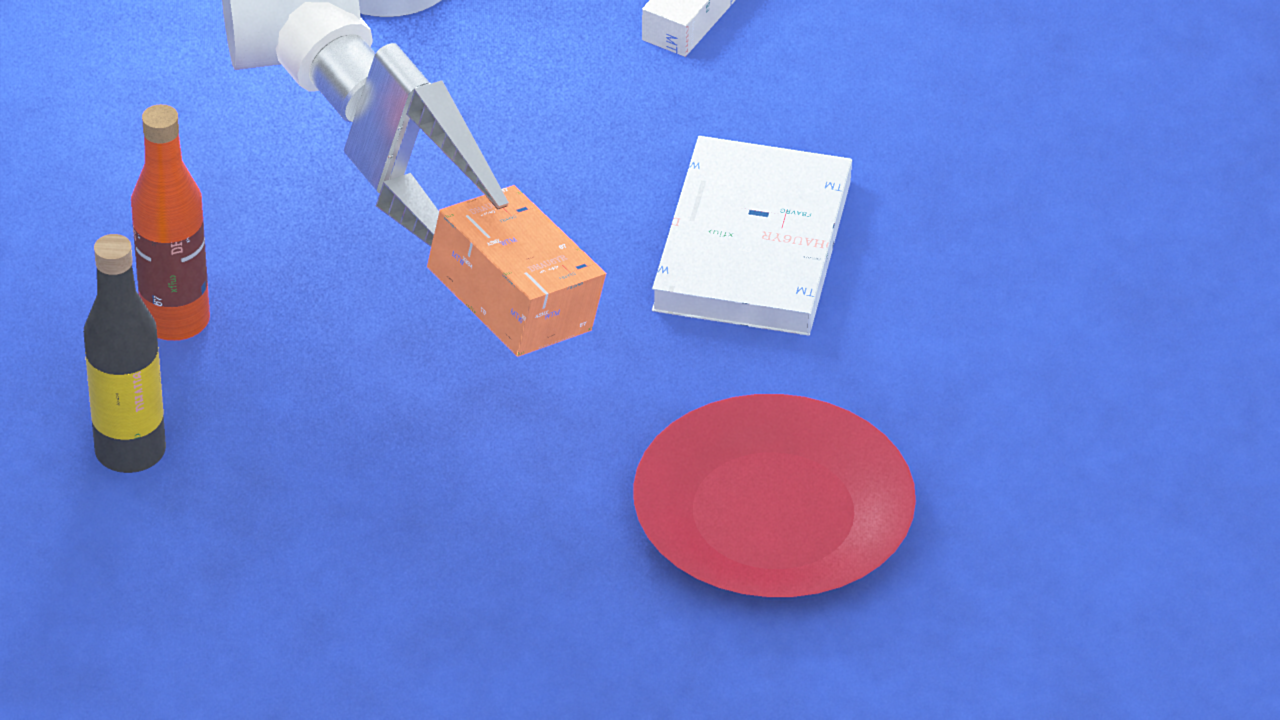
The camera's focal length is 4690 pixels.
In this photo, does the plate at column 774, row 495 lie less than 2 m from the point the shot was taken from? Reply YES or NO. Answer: NO.
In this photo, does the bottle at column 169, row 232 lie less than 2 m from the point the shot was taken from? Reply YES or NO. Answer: NO.
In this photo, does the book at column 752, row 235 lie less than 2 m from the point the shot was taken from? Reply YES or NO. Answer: NO.
